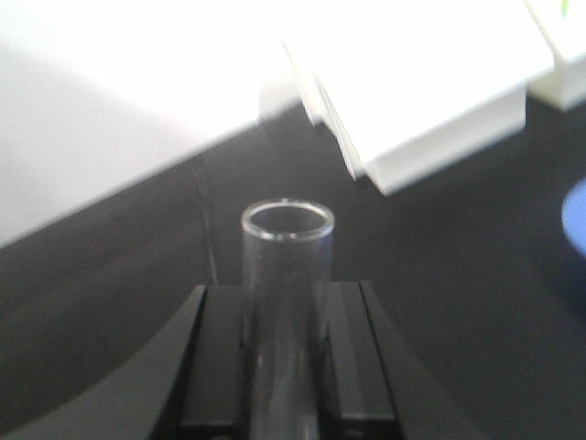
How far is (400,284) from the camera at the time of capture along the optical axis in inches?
11.69

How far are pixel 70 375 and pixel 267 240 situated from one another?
1.114 ft

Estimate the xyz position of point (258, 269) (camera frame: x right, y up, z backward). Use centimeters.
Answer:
(-0.6, -1.4, -9.5)

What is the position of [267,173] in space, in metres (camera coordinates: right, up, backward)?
(-0.019, 0.030, -0.483)

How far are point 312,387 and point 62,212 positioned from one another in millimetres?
594

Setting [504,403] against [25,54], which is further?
[25,54]

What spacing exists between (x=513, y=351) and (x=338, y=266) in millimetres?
129

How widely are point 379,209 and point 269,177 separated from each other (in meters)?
0.149

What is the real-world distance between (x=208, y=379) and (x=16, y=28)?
1.770 ft

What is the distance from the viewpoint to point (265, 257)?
3.65 inches

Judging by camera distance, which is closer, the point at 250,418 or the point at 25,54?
the point at 250,418

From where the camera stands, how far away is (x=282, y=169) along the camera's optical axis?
47.8 centimetres

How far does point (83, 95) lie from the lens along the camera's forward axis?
1.761ft

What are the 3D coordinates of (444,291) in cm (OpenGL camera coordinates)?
(9.8, -5.5, -28.0)

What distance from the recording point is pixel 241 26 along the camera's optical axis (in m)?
0.535

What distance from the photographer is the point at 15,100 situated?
524 mm

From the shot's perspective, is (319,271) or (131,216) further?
(131,216)

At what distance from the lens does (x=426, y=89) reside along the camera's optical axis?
331 millimetres

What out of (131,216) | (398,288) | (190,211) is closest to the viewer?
(398,288)

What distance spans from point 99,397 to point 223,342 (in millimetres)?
29

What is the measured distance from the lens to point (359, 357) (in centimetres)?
8.6

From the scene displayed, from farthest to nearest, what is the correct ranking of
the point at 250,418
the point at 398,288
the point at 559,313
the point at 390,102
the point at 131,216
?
the point at 131,216 > the point at 390,102 > the point at 398,288 > the point at 559,313 > the point at 250,418

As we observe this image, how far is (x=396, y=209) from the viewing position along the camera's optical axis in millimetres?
355
